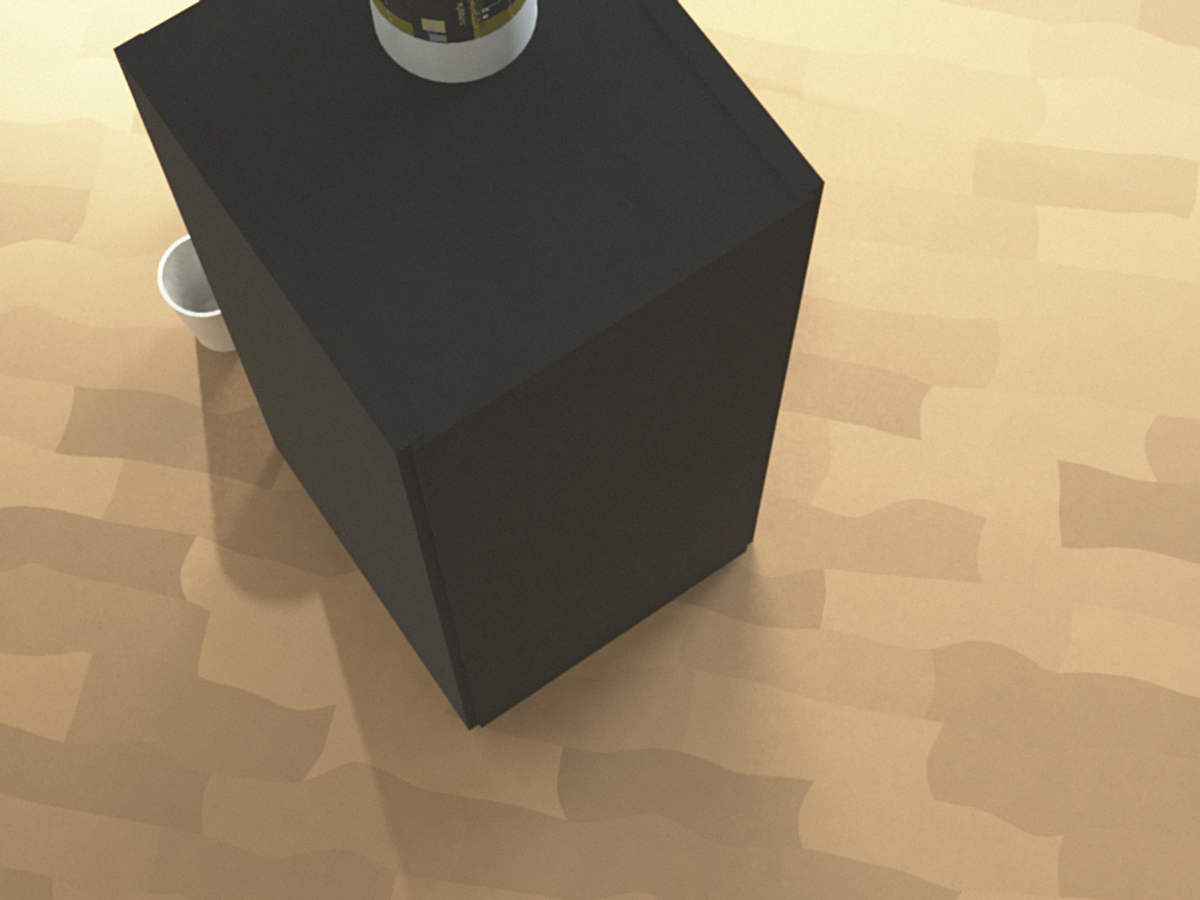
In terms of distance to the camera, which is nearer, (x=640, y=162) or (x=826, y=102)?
(x=640, y=162)

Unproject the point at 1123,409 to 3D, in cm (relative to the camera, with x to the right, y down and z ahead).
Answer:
(41.7, -3.2, 174.8)

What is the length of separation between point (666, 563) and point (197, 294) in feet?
1.51

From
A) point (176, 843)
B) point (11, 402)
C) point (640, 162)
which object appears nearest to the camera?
point (640, 162)

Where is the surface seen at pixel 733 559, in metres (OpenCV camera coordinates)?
(0.104, 0.085, 1.704)

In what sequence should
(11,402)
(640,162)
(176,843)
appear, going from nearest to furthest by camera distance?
(640,162), (176,843), (11,402)

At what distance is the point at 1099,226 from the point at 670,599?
0.48m

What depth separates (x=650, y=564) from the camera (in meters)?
1.56

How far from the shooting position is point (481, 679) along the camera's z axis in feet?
5.05

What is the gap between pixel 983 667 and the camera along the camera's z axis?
1.68 meters

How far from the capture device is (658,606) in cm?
168.2

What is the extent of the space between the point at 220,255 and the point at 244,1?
168mm

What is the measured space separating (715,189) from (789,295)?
12.8 cm

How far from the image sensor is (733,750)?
165.4 cm

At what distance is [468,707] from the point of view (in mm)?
1599

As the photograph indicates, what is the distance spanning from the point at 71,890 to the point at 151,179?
0.59 meters

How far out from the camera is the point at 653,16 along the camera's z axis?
3.854 ft

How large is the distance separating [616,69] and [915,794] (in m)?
0.70

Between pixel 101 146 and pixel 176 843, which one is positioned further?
pixel 101 146

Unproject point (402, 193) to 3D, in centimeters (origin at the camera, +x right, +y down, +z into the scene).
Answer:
(-10.3, -13.3, 113.9)

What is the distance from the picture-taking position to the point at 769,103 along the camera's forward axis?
184.5cm

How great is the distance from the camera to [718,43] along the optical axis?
186.5 centimetres

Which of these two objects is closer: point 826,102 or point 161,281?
point 161,281
